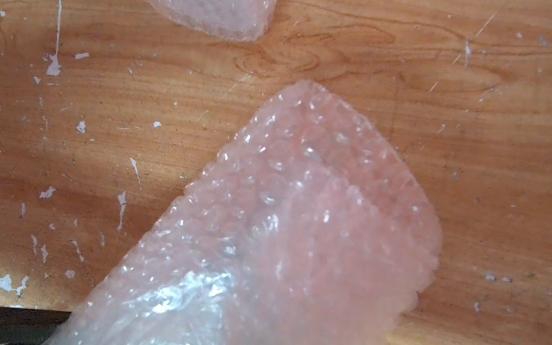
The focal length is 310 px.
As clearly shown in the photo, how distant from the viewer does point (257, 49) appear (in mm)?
183

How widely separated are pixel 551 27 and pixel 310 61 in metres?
0.11

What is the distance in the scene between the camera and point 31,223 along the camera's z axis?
0.17m

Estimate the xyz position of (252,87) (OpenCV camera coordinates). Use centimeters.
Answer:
(-1.5, -4.3, 17.9)

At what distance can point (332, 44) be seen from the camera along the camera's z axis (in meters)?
0.18

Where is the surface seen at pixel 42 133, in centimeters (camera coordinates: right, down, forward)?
(-14.9, -2.4, 18.0)

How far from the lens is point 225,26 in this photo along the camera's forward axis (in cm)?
17.3

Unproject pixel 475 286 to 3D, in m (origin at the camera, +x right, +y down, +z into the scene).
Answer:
(0.090, 0.051, 0.161)

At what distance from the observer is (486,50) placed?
178 mm

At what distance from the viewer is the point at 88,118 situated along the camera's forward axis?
0.18 meters

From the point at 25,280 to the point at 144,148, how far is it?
10.8 cm

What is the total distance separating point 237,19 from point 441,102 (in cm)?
10.8

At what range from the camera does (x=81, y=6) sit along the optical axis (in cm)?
19.1

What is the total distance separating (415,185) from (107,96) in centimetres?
17.7

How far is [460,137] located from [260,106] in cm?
9.8

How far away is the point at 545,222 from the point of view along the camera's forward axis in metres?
0.17

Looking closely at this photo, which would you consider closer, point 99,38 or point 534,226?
point 534,226

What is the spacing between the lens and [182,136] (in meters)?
0.18

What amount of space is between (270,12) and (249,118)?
49 mm
